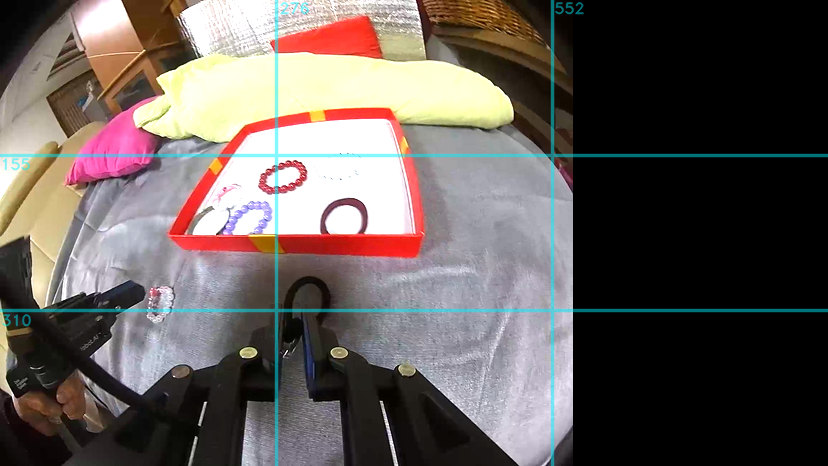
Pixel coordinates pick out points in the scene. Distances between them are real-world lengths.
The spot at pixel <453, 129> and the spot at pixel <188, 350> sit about 49 centimetres from each other.
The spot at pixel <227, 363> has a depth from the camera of 7 centimetres.
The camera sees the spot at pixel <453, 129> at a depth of 26 centimetres.
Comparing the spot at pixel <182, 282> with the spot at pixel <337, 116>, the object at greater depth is the spot at pixel <337, 116>.
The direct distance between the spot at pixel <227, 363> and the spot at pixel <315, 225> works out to 16 centimetres.
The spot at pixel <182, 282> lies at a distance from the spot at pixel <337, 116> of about 34 centimetres.
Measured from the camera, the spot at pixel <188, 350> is 17 centimetres away.
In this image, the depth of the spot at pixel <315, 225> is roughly 21 centimetres.
